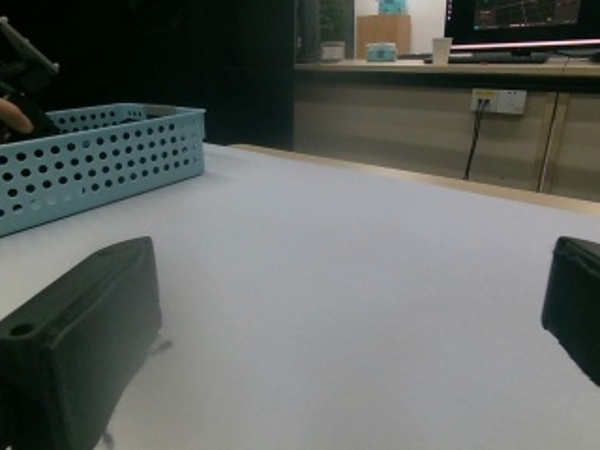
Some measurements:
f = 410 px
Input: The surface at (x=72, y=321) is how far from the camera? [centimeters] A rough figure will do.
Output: The camera is 6 cm from the surface at (x=72, y=321).
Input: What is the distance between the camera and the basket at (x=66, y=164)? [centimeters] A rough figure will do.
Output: I'd say 41 cm.
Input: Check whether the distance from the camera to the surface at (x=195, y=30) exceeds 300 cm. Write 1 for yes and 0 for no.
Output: 0
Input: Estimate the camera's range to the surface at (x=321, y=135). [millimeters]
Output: Somewhere near 1818 mm.
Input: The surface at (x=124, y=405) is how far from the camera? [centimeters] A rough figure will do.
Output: Its depth is about 20 cm.
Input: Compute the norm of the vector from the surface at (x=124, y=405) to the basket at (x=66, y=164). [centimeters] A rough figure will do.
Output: Close to 30 cm.
